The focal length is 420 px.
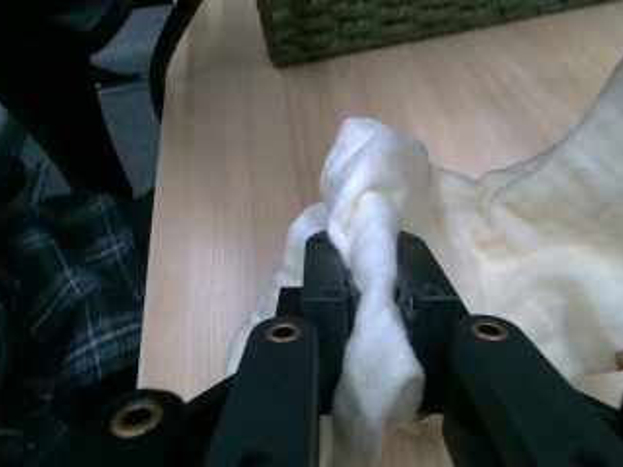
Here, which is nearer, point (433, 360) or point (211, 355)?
point (433, 360)

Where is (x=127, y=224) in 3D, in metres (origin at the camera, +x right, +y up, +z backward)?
(-0.134, 0.006, -0.314)

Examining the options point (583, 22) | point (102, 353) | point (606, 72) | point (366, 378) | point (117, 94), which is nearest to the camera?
point (366, 378)

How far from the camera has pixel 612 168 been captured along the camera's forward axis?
3.95 inches

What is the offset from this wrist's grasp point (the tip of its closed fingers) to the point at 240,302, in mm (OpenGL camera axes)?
(-47, -27, -92)

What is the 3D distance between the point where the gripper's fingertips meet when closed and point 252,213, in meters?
0.129

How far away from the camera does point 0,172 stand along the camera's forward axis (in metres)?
1.147

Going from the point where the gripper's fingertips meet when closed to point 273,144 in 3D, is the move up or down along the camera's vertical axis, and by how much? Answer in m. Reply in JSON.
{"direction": "up", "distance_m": 0.060}

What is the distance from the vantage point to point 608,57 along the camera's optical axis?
0.264 m

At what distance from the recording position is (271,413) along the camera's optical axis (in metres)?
0.053

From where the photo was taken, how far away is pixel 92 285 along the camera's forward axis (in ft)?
0.831

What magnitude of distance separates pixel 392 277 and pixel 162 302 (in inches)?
6.11

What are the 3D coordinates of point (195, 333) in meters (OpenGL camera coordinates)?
(-0.054, -0.047, -0.198)

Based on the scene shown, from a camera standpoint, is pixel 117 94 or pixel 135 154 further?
pixel 117 94

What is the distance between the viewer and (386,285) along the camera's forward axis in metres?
0.084

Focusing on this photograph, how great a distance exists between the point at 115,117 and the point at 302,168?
125.3cm

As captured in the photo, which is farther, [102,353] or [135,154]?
[135,154]

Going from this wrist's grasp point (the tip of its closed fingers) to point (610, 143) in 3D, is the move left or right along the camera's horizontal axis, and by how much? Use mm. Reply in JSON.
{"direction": "right", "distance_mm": 60}

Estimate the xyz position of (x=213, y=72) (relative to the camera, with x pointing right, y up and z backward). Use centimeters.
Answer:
(-7.0, 11.5, -30.6)

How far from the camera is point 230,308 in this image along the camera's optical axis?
7.99 inches

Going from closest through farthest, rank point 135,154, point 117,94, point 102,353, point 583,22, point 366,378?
point 366,378 → point 102,353 → point 583,22 → point 135,154 → point 117,94

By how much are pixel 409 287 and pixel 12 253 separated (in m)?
0.286

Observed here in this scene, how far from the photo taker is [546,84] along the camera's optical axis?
257 mm

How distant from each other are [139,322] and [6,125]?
57.31 inches

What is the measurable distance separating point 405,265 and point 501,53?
0.256 metres

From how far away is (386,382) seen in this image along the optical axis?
0.236 ft

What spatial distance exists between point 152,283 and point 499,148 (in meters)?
0.201
